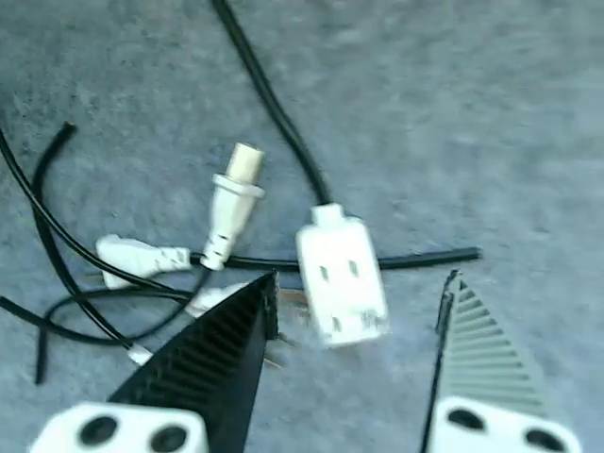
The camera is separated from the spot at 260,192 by 18.6 centimetres.
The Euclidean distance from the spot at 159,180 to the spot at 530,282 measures 16.9 centimetres.
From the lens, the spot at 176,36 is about 17.3 centimetres away.
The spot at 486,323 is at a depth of 10.3 centimetres.
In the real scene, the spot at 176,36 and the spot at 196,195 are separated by 6.6 centimetres, point to point.
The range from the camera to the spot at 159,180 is 19.0 centimetres.
